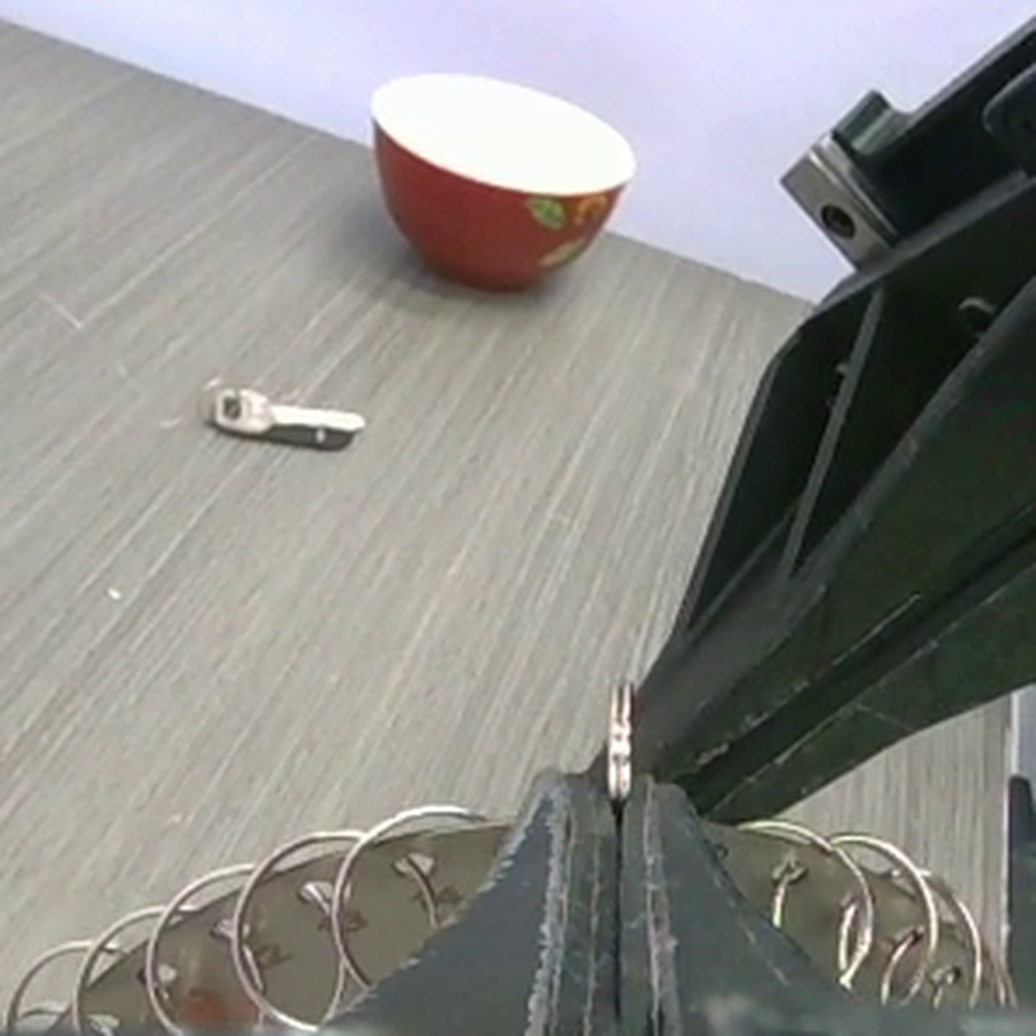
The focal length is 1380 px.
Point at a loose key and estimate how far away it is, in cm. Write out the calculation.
Position in the image: (285, 418)
Edge pixels: (209, 404), (355, 439)
Span in pixels = √((355 − 209)² + (439 − 404)²) = 150 px
Physical span ≈ 5.3 cm
Distance = focal length × physical span / span in pixels = 1380 × 5.3 / 150 = 48.8 cm
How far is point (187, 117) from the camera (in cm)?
67.4
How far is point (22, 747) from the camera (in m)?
0.366
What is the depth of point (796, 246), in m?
0.716
